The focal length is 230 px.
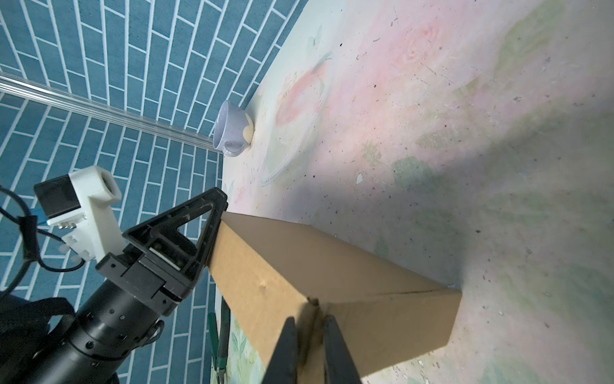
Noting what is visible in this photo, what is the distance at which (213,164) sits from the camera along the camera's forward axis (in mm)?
868

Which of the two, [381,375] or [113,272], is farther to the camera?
[381,375]

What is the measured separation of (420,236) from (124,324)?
0.267m

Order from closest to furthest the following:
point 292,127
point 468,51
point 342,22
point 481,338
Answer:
point 481,338, point 468,51, point 342,22, point 292,127

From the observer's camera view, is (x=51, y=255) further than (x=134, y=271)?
Yes

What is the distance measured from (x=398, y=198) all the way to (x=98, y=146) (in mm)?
844

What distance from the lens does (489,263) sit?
6.29 inches

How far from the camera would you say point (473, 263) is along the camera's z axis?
16.7 centimetres

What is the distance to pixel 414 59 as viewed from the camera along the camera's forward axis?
241 mm

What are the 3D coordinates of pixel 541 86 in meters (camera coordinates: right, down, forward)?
(0.160, -0.068, 0.155)

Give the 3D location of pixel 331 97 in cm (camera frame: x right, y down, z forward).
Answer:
(3.8, -13.5, 35.2)

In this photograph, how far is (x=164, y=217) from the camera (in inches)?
7.87

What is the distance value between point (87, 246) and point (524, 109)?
0.368 meters

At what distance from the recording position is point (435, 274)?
0.613 feet

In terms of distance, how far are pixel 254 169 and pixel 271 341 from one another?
480 millimetres

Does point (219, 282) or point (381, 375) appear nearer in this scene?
point (219, 282)

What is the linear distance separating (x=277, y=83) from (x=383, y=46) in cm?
30.5

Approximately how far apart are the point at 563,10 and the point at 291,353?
253mm

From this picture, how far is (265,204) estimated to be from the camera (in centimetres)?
47.3

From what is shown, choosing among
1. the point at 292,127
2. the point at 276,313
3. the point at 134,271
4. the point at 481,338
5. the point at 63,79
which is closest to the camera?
the point at 276,313

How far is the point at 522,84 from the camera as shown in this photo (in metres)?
0.164

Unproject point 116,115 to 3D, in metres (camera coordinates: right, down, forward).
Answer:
(-0.590, -0.221, 0.712)

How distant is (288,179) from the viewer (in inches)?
16.35
